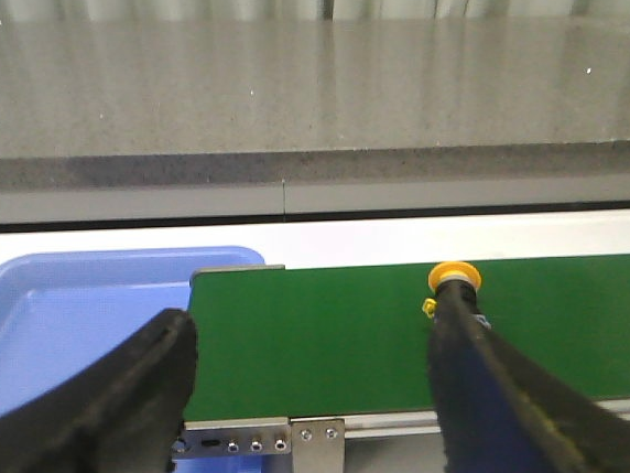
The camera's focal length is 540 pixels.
The point at (567, 10) sits 1087 mm from the camera.
Between the point at (152, 271) and the point at (390, 275), the one closer to the camera is the point at (390, 275).
The point at (230, 170) lies at roughly 604 mm from the camera.
The range from the camera to the point at (471, 442) is 95 mm.
In this image, the depth of the point at (116, 103) is roughly 722 mm.
The camera depth at the point at (149, 175) is 603 mm.
distance from the point at (116, 103) to the point at (567, 10) is roughly 904 mm
